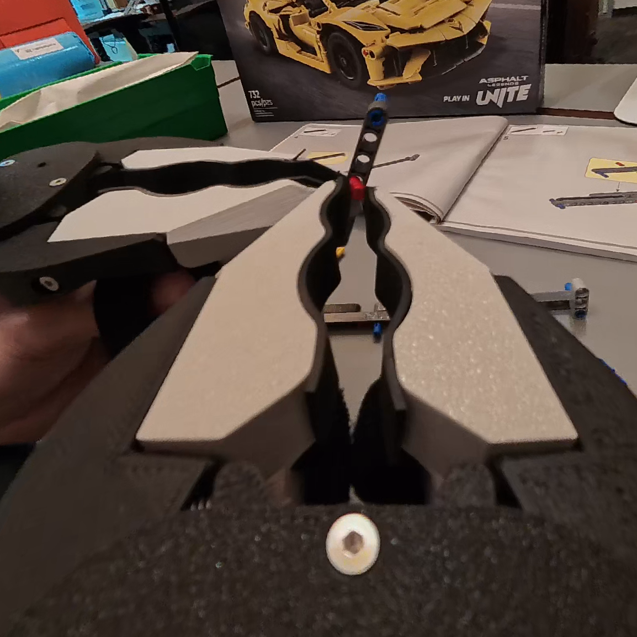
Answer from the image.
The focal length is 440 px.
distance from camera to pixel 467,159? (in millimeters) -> 359 millimeters or so.
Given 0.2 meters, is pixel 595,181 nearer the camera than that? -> no
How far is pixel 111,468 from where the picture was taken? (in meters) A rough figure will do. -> It's about 0.07 meters away.
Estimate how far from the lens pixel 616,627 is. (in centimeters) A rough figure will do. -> 5 centimeters, roughly.
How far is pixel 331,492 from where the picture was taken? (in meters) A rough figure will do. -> The depth is 0.21 meters.
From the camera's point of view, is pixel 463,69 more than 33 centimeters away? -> yes
